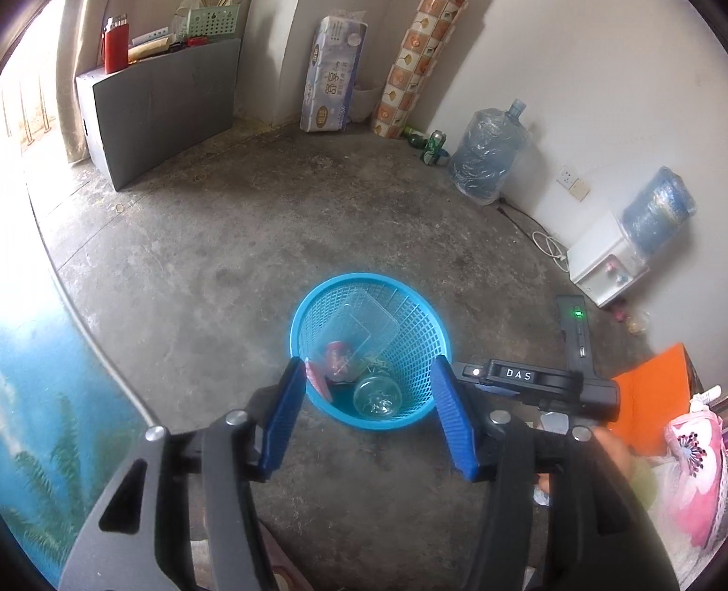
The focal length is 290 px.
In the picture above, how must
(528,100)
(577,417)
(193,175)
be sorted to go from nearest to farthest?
(577,417) < (193,175) < (528,100)

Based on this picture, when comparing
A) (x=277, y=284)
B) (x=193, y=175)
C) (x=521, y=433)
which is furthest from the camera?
(x=193, y=175)

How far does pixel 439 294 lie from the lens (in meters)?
0.81

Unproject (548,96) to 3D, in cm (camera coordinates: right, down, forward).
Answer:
(81.9, -89.2, 85.9)

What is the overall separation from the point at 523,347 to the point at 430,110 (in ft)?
3.88

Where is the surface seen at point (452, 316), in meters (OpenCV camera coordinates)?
(0.246, 0.059, 0.781)

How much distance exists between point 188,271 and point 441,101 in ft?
4.32

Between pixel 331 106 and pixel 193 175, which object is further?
pixel 331 106

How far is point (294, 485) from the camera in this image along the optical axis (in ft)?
1.51

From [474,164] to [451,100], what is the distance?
396 millimetres

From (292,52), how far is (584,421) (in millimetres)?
1277

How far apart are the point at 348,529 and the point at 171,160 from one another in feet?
4.01

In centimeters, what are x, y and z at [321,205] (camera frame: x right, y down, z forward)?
(-13.5, -28.2, 86.6)

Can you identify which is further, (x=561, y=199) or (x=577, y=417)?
(x=561, y=199)

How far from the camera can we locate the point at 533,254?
110.3cm

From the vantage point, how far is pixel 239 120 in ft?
3.36

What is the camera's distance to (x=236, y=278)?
65.3 cm

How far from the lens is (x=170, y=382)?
0.48 m

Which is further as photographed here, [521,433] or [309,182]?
[309,182]

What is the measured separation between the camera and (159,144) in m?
0.71

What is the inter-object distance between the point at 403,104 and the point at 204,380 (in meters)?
1.30

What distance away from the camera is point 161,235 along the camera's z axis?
0.65 metres

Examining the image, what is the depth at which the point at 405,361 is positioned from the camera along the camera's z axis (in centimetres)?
55.5
